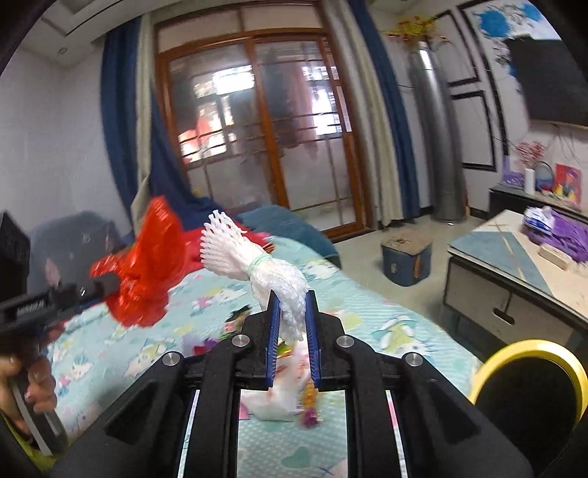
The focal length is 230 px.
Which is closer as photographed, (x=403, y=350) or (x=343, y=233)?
(x=403, y=350)

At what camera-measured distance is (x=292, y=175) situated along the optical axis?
6.489ft

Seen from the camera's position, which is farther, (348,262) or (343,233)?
(343,233)

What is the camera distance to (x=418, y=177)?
202.1 centimetres

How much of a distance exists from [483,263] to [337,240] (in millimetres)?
1593

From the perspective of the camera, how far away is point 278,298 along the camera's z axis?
110 millimetres

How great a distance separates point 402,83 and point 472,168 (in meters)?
1.141

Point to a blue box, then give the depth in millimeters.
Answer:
(406, 257), 1146 millimeters

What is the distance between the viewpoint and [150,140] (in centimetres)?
120.0

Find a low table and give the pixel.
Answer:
(515,265)

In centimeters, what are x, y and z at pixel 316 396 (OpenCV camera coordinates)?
(2.5, 15.5, 18.6)

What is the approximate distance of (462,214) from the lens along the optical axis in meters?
1.839

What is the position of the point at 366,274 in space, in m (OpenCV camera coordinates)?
(0.499, 0.219, 1.462)

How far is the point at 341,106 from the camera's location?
187.6 cm

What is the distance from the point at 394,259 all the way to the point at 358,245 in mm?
696

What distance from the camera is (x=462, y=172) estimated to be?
5.641 feet

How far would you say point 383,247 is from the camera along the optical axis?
1.300 meters

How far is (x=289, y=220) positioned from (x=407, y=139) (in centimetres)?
147.8

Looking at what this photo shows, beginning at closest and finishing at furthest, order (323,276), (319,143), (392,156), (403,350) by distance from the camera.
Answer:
(403,350), (323,276), (392,156), (319,143)
